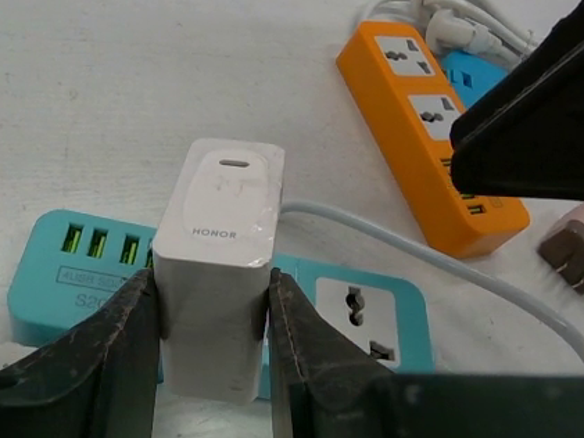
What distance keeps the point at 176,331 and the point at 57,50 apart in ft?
0.691

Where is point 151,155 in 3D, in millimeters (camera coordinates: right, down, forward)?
(-71, -32, 271)

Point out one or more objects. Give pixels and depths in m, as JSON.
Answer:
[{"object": "white charger plug", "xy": [221, 225], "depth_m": 0.133}, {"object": "teal power strip", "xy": [364, 309], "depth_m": 0.219}]

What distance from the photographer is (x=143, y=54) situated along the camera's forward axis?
0.306m

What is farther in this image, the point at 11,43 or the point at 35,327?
the point at 11,43

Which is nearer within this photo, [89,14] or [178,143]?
[178,143]

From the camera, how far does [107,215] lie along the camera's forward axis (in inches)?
9.59

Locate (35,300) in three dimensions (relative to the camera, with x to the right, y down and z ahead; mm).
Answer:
(-88, 28, 178)

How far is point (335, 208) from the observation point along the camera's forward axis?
0.905ft

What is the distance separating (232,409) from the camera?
0.724 feet

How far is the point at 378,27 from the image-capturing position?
0.357 meters

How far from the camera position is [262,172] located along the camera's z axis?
0.502 ft

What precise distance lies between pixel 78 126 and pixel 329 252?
142 millimetres

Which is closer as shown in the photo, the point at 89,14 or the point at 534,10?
the point at 89,14

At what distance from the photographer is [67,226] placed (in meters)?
0.197

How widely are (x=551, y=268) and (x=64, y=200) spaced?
285mm

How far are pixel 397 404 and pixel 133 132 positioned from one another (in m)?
0.257

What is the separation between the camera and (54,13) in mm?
296
